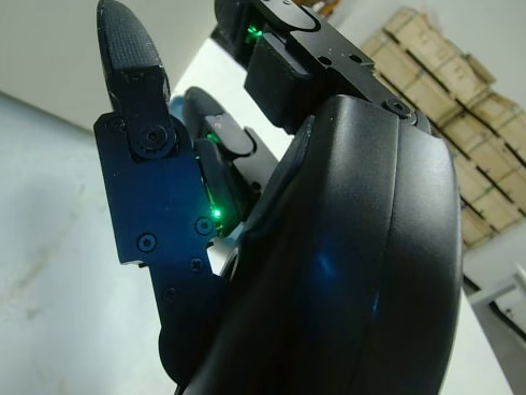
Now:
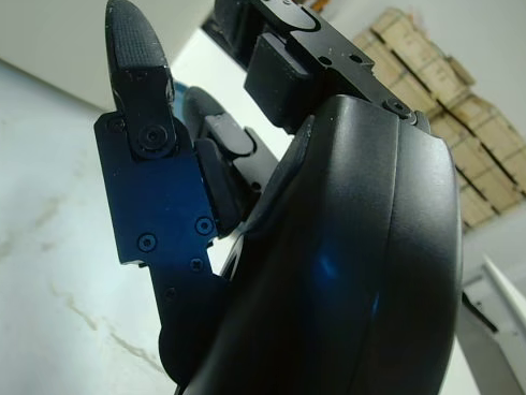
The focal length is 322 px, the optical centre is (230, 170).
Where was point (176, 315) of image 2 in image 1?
on the gripper
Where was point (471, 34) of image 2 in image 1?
[489, 31]
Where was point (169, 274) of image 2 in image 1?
on the gripper
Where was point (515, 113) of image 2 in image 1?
out of view
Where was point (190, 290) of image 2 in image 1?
on the gripper
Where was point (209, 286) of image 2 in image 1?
on the gripper
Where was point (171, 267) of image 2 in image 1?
on the gripper
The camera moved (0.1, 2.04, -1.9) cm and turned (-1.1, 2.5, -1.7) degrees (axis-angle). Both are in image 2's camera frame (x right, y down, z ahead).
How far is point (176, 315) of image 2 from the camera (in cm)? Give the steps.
Same point in image 1: it moves with the camera, so can't triangulate
Depth ≈ 7.1 cm
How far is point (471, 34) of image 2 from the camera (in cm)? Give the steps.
Same point in image 1: (489, 31)
Lens distortion: small
Without the rotation = (489, 31) rotated by (1.1, -2.5, 1.7) degrees = (473, 36)
Parallax in x = 473 − 471 = 2 px, too small to triangulate
Depth ≈ 245.6 cm
